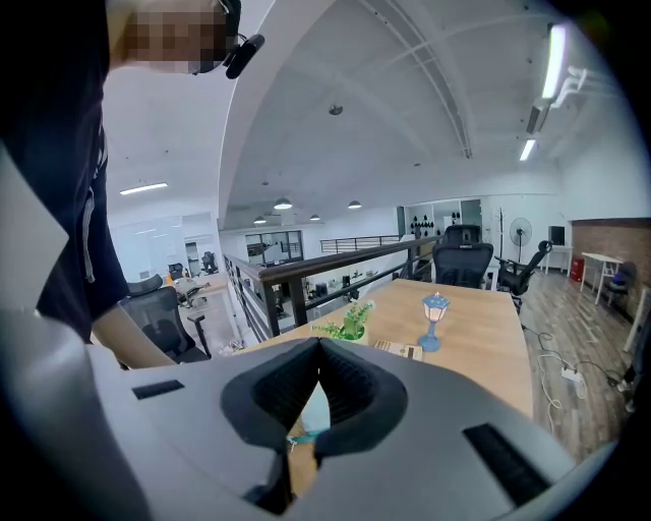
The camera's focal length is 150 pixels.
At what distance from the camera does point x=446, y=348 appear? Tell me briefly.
In this image, the depth of point x=446, y=348 is roughly 0.38 m.
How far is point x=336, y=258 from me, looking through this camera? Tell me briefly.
Point x=336, y=258 is at a depth of 0.87 m.
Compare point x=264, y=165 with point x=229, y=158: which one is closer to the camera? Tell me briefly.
The nearer to the camera, of point x=264, y=165 and point x=229, y=158, is point x=229, y=158.
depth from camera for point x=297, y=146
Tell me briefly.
Measured from the camera, point x=297, y=146 is 2.90 m away.
